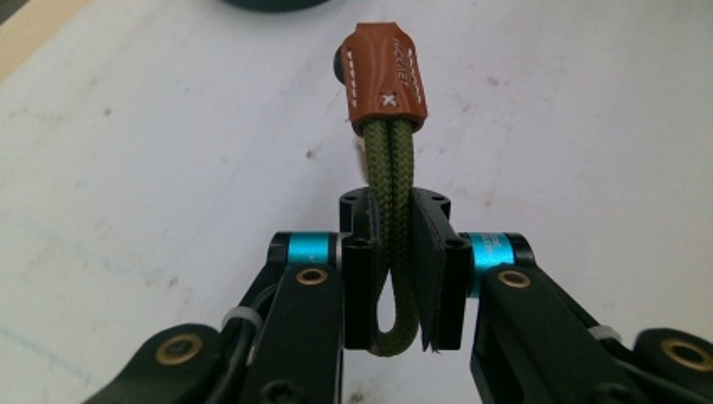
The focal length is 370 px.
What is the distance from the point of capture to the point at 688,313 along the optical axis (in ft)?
0.668

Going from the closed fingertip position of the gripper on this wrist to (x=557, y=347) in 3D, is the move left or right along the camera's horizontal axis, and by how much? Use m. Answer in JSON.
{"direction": "right", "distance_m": 0.019}

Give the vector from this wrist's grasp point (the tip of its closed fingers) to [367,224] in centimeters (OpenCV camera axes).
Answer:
(-0.7, -0.2, -3.3)

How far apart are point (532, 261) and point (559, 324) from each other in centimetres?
1.9

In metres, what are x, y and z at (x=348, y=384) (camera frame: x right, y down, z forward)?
(-0.004, 0.096, 0.192)

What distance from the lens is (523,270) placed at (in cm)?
6.9

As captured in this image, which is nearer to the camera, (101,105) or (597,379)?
(597,379)

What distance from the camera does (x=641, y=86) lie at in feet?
0.874

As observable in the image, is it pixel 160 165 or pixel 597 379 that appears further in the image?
pixel 160 165

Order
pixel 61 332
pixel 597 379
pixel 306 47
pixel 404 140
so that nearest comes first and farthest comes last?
pixel 597 379 → pixel 404 140 → pixel 61 332 → pixel 306 47

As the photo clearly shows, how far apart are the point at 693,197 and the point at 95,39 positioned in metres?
0.452

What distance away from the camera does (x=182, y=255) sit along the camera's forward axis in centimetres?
22.2

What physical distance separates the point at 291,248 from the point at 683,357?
0.067 meters

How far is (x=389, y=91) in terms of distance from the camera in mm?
93

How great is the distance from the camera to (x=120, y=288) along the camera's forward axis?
0.214 m

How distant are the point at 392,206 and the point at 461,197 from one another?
15.2cm

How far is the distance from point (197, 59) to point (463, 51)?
207mm

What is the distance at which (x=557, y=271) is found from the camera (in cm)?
21.3

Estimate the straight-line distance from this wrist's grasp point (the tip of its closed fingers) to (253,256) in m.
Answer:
0.132

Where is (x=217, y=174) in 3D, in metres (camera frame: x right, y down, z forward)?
(-0.093, -0.019, 0.244)

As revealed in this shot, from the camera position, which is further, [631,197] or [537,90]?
[537,90]

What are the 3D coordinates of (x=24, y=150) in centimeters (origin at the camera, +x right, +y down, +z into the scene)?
(-23.3, -3.6, 25.4)

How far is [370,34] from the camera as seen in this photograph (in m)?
0.100

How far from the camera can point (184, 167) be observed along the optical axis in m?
0.246

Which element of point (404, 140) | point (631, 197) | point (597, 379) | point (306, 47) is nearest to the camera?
point (597, 379)

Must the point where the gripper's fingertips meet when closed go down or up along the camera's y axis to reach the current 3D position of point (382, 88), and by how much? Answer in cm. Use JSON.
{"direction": "up", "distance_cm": 3.7}
